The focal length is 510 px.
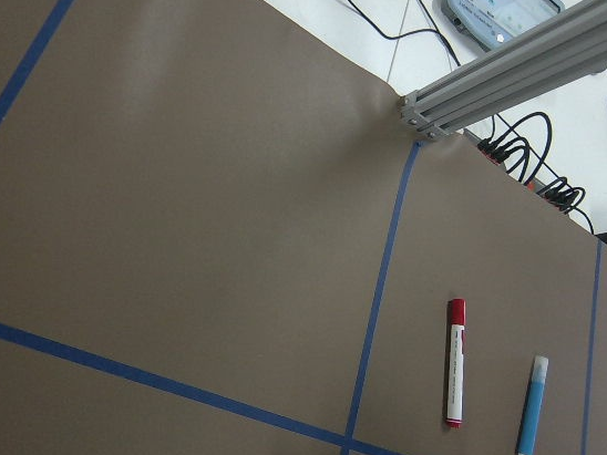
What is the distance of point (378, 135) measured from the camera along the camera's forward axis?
1.993 feet

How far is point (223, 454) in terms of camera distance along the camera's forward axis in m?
0.443

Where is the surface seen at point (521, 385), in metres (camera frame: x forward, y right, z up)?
(0.665, 0.278, -0.202)

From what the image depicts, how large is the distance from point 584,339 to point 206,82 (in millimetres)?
642

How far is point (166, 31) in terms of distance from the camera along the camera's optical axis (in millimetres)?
485

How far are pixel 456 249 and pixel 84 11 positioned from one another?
0.485 m

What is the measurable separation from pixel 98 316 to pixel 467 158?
1.643 feet

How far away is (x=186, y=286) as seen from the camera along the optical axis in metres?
0.452

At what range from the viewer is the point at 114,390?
405 millimetres

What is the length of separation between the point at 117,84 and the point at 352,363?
352mm

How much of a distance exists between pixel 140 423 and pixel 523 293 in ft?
1.706

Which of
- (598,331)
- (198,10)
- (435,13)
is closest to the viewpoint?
(198,10)

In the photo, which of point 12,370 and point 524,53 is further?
point 524,53

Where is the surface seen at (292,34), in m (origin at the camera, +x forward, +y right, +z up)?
(0.566, -0.012, 0.213)

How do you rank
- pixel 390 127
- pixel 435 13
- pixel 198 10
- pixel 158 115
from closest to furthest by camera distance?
pixel 158 115
pixel 198 10
pixel 390 127
pixel 435 13

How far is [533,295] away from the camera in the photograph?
0.712 meters

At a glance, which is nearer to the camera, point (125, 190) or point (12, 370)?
point (12, 370)

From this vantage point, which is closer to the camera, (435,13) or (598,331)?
(598,331)

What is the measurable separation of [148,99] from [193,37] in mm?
85

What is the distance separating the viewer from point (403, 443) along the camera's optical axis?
0.548m

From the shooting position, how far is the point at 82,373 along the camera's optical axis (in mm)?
395

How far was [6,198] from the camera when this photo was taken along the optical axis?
38.8cm

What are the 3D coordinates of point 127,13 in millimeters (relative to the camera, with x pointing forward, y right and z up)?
(467, -162, 197)
